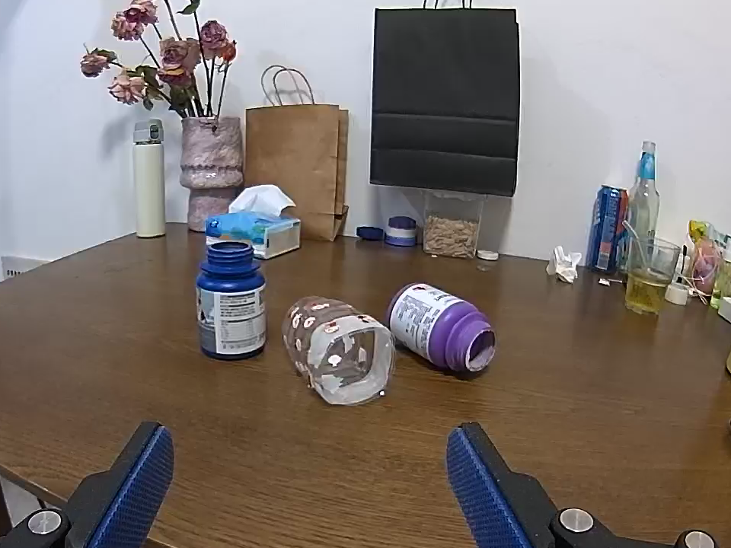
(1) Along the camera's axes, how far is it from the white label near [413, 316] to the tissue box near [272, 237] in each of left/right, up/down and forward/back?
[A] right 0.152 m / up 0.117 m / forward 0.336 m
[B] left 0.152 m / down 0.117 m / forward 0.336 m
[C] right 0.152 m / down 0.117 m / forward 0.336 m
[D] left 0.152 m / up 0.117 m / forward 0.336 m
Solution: [D] left 0.152 m / up 0.117 m / forward 0.336 m
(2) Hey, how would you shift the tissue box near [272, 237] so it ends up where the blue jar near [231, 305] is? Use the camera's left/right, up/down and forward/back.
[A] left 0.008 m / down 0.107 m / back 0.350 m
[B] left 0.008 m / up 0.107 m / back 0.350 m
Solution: [A] left 0.008 m / down 0.107 m / back 0.350 m
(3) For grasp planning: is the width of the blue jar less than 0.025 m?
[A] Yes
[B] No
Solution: [B] No
